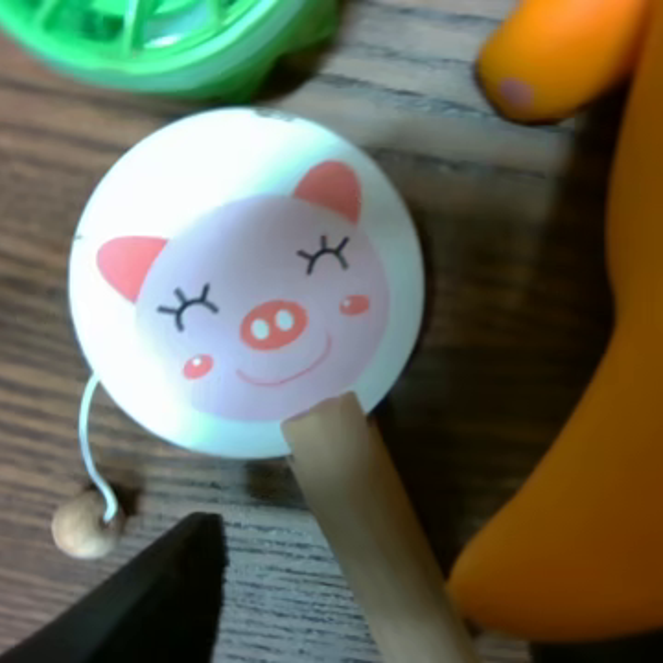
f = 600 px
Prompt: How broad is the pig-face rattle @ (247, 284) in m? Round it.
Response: 0.05 meters.

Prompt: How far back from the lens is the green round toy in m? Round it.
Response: 0.07 meters.

